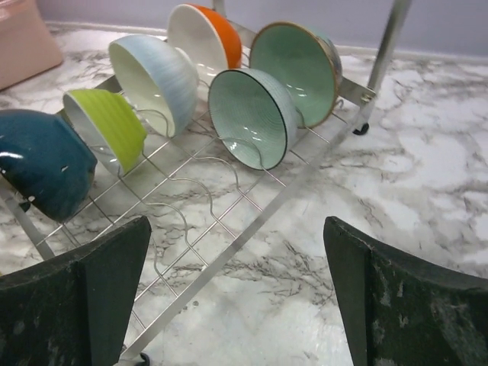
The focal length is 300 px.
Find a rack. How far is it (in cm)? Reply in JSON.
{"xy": [173, 164], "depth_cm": 40.6}
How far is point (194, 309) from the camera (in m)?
0.309
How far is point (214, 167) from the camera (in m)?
0.397
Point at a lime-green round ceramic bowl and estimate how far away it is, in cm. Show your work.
Pixel: (101, 114)
Endpoints: (81, 89), (136, 162)
Span in the image = sqrt((136 - 81)^2 + (162 - 89)^2) = 91 px
True span ≈ 8.9 cm
Distance = focal length * true span / span in the image = 300 * 8.9 / 91 = 29.3 cm
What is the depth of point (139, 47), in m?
0.299
